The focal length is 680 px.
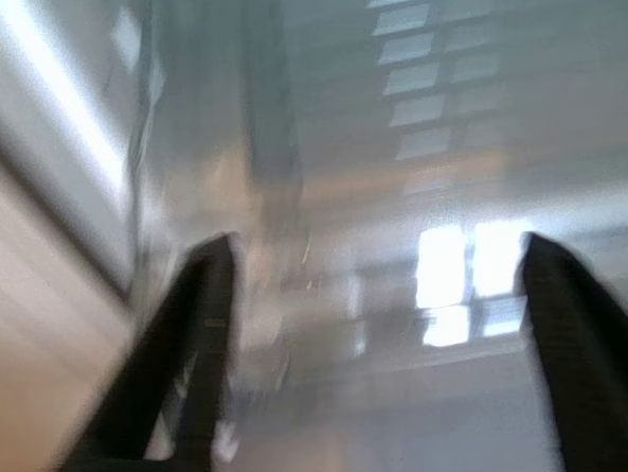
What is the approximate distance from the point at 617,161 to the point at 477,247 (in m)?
0.088

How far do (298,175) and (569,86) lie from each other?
0.511 feet

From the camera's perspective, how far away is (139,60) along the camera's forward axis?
300 mm

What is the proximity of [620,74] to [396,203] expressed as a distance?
0.464 ft

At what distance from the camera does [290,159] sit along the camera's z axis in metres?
0.367

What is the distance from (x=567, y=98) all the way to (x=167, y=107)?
0.700 feet

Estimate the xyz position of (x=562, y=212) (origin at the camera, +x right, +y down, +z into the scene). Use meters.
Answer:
(0.132, -0.012, 0.365)

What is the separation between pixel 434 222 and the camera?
0.378 m

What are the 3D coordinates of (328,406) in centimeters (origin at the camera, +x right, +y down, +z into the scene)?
(1.0, 11.6, 46.2)

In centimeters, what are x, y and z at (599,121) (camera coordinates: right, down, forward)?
(15.6, -6.2, 37.6)

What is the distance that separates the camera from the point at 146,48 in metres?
0.300

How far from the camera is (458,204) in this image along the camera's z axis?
1.239 feet

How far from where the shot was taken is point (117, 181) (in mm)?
339

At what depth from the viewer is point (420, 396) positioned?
1.545ft

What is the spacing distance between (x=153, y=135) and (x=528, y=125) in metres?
0.200

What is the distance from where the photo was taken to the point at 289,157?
0.366 meters

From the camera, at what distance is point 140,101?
31.5 cm
